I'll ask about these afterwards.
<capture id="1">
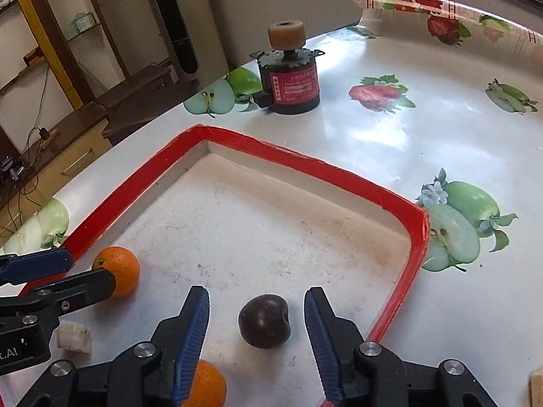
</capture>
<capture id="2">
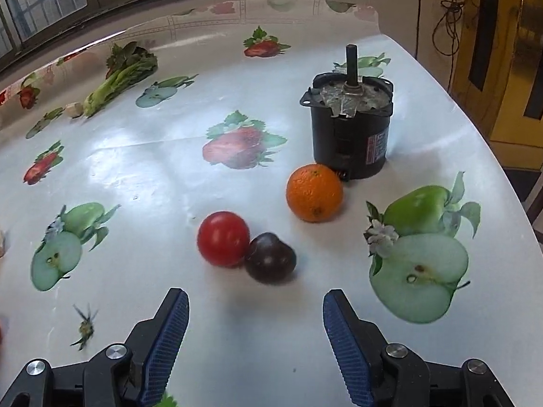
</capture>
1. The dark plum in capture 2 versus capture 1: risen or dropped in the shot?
risen
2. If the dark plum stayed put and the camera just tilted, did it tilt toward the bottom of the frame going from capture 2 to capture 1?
no
